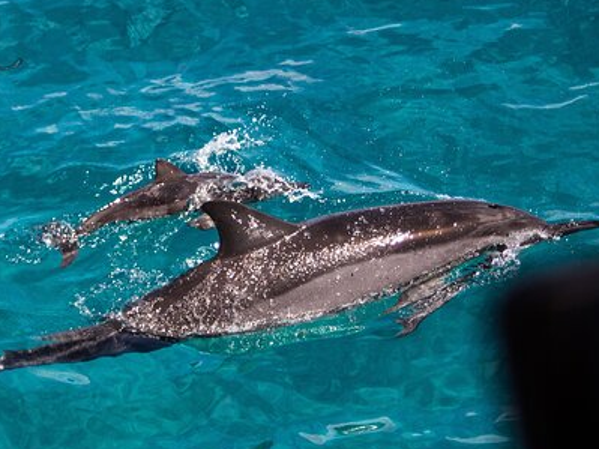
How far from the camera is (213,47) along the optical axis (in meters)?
13.6

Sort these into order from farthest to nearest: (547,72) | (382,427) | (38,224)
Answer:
(547,72) → (38,224) → (382,427)

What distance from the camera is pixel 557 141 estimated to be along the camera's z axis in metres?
11.1

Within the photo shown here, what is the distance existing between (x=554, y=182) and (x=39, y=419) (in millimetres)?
5689

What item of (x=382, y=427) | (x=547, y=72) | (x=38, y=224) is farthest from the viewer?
(x=547, y=72)

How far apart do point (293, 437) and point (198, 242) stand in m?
2.78

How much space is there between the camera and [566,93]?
39.2 feet

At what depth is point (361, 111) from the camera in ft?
39.2

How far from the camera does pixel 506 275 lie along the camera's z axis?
9.13m

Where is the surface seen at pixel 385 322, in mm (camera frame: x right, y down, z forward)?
(732, 835, 8745)

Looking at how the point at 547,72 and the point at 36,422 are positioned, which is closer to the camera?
the point at 36,422

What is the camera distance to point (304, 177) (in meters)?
11.0

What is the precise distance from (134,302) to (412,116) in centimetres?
464

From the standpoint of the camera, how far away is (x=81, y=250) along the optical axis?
385 inches

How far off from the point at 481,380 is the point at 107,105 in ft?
20.7

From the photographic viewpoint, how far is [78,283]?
9405mm

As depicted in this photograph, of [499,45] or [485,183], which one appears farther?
[499,45]

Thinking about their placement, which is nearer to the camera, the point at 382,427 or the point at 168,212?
the point at 382,427

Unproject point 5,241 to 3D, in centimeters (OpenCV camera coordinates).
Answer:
(-290, 16, 999)

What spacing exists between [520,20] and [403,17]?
1568 millimetres

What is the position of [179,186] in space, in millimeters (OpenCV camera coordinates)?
(-1220, -381, 10301)

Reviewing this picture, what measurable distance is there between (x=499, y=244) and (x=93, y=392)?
149 inches

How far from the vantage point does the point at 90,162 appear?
11227 mm
